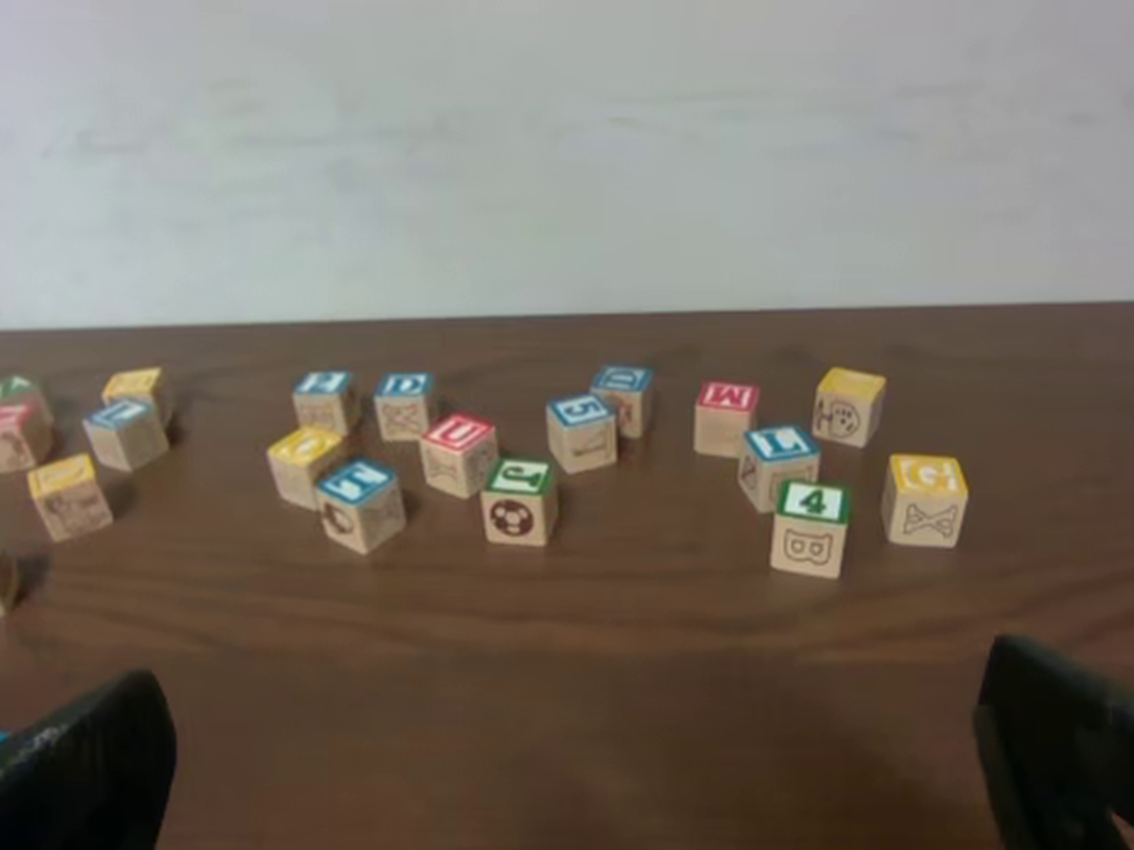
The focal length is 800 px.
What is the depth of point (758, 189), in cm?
56.8
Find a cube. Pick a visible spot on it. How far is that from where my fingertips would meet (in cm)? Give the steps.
Where the fingertips would meet: at (554, 729), depth ≈ 9.5 cm
Cube: at (816, 503), depth ≈ 34.6 cm
Ahead = object depth - fingertip depth = 34.6 - 9.5 = 25.1 cm
Right of the fingertips ≈ 11.4 cm
Down from the fingertips ≈ -0.6 cm
Distance = sqrt(ahead^2 + right^2 + down^2) = sqrt(25.1^2 + 11.4^2 + (-0.6)^2) = 27.6 cm
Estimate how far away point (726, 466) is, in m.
0.43
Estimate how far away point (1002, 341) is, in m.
0.53
